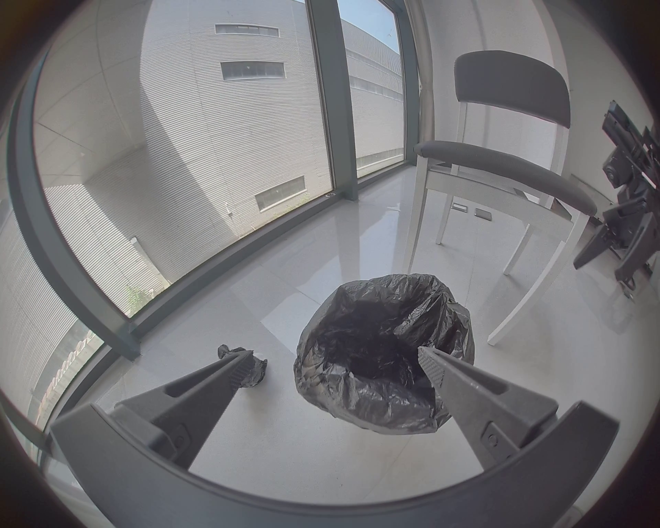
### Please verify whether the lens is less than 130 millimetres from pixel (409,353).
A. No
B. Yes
A

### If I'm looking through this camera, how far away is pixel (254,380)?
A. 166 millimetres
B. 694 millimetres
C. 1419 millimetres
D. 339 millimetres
D

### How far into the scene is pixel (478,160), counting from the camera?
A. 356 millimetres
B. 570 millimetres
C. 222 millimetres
C

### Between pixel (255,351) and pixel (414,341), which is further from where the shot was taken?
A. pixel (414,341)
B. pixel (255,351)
B

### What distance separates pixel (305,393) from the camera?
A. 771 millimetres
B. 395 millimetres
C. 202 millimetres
C

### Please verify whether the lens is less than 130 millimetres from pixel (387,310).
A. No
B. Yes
A

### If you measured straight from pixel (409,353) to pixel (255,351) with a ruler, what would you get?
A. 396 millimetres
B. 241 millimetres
A

